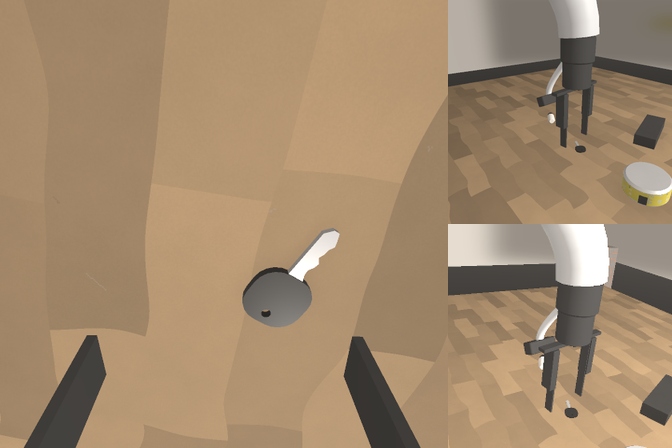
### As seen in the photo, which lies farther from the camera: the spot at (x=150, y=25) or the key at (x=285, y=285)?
The key at (x=285, y=285)

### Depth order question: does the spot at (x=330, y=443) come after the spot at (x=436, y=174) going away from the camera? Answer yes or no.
Yes

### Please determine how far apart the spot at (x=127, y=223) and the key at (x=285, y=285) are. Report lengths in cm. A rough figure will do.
6 cm

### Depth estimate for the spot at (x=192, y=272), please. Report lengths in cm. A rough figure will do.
12 cm

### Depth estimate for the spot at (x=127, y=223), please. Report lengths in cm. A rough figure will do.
11 cm

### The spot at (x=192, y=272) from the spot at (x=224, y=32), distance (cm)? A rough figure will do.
8 cm

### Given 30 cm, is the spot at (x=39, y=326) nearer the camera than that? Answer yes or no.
Yes

